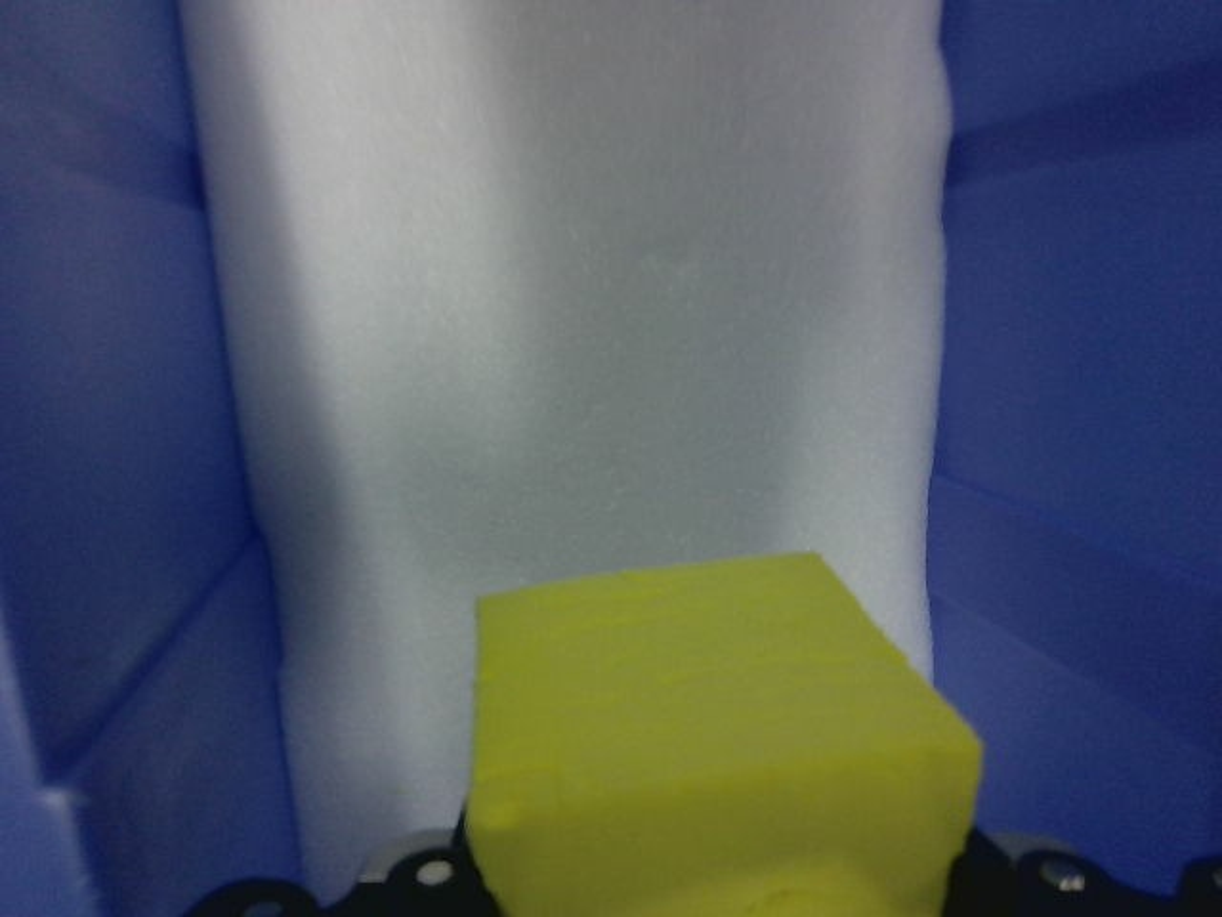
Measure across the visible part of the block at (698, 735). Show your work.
Physical size: about 6.5 cm
Edge pixels: (474, 735), (974, 735)
Apparent size = 974 - 474 = 500 px
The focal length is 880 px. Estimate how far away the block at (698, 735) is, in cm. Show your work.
Depth = focal length * physical size / apparent size = 880 * 6.5 / 500 = 11.4 cm
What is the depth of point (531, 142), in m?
0.204
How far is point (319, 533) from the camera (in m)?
0.212
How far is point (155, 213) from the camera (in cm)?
16.8
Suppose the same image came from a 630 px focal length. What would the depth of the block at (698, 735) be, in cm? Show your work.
Depth = focal length * physical size / apparent size = 630 * 6.5 / 500 = 8.2 cm
